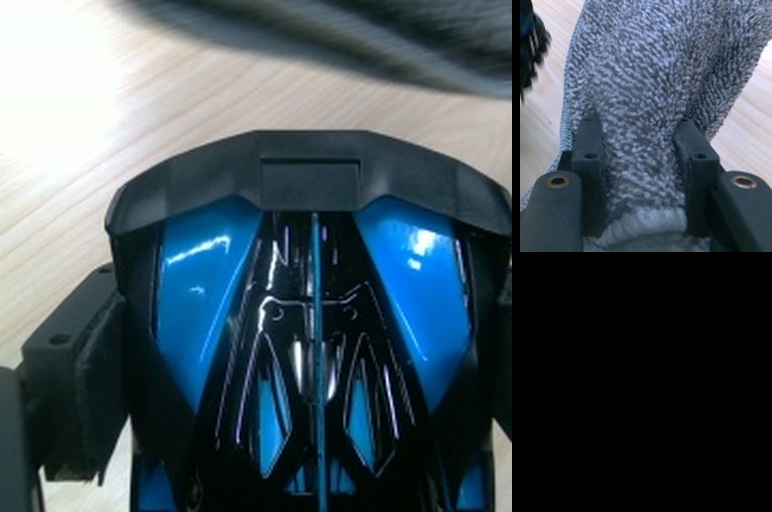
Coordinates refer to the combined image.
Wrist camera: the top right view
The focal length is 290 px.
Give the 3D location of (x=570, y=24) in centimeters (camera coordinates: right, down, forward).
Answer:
(-9.2, -12.5, 34.0)

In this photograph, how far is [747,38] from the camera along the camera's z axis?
0.111 metres

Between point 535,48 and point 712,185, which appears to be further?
point 535,48

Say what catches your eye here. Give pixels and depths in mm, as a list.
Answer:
- grey sock (665, 72): 91 mm

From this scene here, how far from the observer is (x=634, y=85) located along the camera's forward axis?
9.0cm

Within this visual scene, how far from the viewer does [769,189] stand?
2.83 inches

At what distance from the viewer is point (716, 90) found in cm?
11.6

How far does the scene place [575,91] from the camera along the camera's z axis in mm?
113

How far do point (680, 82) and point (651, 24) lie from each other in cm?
2.1

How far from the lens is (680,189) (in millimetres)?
84

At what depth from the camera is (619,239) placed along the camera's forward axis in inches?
3.10

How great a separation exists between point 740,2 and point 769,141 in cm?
15.5

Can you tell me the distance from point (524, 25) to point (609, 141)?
0.112m

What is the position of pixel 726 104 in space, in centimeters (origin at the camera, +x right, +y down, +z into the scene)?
(3.2, -0.9, 12.0)

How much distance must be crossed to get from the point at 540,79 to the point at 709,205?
255 millimetres

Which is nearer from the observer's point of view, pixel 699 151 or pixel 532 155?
pixel 699 151

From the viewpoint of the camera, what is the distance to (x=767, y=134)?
24.2 centimetres

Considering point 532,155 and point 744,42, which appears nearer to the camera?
point 744,42
